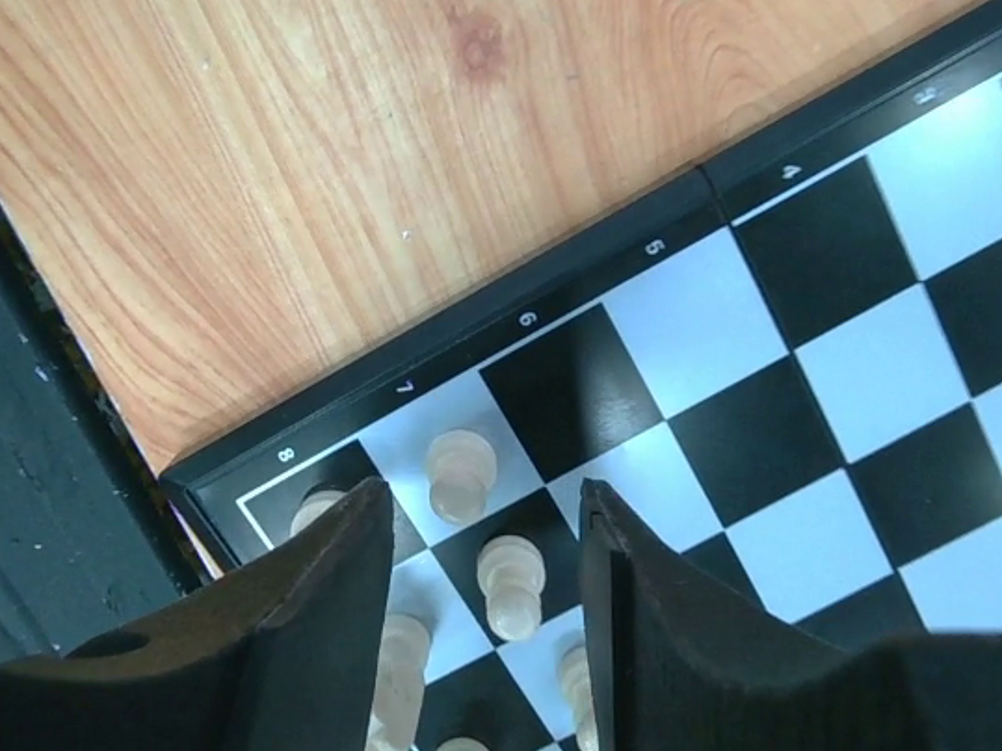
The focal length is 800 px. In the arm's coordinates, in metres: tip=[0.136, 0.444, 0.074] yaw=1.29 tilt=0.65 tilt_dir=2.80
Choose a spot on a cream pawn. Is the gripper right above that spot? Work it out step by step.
Cream pawn: pixel (510, 586)
Going straight down, the gripper lands at: (484, 446)
Gap right in the image ≈ 0.006 m
Gap up in the image ≈ -0.031 m
Image right, in the arm's axes = (cos(yaw), sin(yaw)) = (cos(1.29), sin(1.29)) = (0.277, 0.961)
Image up, in the arm's axes = (-sin(yaw), cos(yaw)) = (-0.961, 0.277)
Move = gap right × image right + gap up × image up = 0.006 × (0.277, 0.961) + (-0.031) × (-0.961, 0.277) = (0.031, -0.003) m
New position = tip + move = (0.136, 0.444) + (0.031, -0.003) = (0.167, 0.441) m
Length of the move = √(0.031² + (-0.003)²) = 0.031 m
Lined up (within 0.02 m)? 0.031 ≥ 0.02, so no
